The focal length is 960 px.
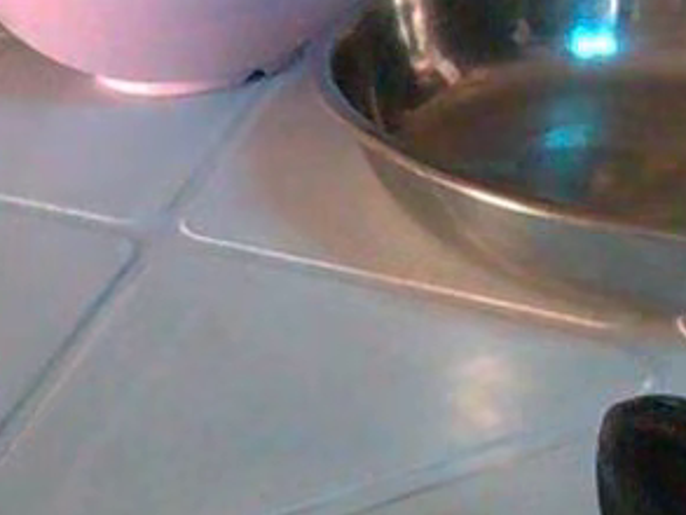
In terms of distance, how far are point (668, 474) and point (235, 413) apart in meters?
0.089

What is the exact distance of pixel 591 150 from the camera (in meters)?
0.244

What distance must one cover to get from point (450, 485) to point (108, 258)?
0.320 ft

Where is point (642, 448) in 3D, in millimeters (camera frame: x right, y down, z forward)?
(28, 18, 94)

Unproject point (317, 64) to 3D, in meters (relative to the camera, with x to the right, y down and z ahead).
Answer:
(-0.006, -0.043, 0.220)

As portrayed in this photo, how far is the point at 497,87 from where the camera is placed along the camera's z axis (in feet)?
0.863

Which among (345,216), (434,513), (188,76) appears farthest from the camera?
(188,76)

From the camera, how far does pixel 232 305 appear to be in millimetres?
193

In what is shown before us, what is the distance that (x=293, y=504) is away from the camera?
0.480 ft

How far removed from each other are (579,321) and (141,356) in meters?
0.083

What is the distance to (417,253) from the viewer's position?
0.678 ft

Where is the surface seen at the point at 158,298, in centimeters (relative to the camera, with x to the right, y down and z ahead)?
(-3.8, 0.9, 19.5)

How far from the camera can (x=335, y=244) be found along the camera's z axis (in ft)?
0.692

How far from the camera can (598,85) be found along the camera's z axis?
0.268m

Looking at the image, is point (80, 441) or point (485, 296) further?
point (485, 296)

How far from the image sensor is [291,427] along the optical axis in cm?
16.1

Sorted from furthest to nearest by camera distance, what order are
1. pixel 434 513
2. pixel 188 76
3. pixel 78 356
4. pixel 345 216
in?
1. pixel 188 76
2. pixel 345 216
3. pixel 78 356
4. pixel 434 513

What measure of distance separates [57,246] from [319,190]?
0.207 feet

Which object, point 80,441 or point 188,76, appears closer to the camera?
point 80,441

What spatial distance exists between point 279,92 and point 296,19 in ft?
0.071

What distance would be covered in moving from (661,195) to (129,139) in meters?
0.135

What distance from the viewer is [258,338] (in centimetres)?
18.3
